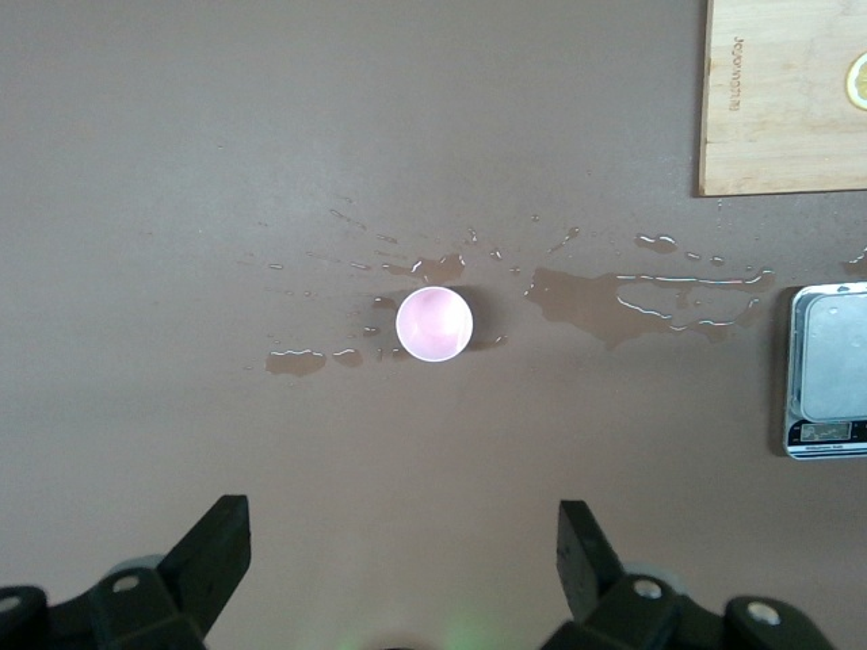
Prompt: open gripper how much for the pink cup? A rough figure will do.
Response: 8 centimeters.

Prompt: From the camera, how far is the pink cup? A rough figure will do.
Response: 55 centimeters.

